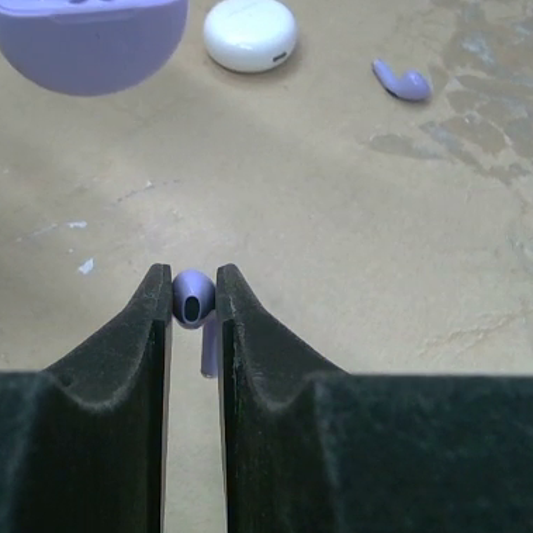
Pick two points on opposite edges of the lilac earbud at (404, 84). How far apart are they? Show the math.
Physical span ≈ 3.0 cm
Endpoints: (375, 74), (431, 93)
Span in the image = √((431 - 375)² + (93 - 74)²) = 59 px
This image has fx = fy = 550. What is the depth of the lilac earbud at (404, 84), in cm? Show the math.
Depth = focal length · physical span / span in the image = 550 · 3.0 / 59 = 28.0 cm
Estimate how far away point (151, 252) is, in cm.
23.1
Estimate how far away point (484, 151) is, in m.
0.255
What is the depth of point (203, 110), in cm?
27.6
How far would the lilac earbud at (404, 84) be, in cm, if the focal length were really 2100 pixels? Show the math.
Depth = focal length · physical span / span in the image = 2100 · 3.0 / 59 = 106.8 cm
